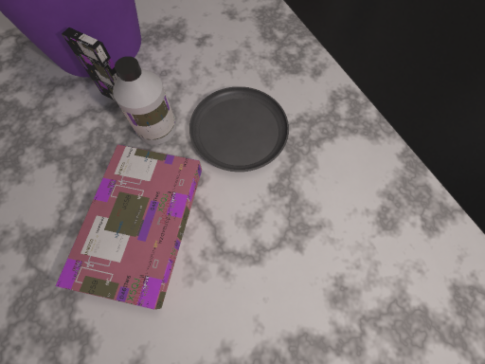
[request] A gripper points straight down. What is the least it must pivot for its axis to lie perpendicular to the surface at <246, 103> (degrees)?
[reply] 1
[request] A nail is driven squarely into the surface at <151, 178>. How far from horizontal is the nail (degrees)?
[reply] 90
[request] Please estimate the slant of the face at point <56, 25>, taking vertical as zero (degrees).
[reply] 6
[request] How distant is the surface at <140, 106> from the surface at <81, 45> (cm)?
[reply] 12
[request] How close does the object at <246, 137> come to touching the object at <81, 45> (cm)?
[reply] 12
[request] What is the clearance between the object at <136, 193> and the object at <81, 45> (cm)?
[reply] 9
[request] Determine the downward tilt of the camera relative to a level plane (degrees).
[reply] 68
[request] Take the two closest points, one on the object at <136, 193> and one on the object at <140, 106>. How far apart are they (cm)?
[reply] 3
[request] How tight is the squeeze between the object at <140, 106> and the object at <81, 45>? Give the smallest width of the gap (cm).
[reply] 3
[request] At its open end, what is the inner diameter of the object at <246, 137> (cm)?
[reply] 16
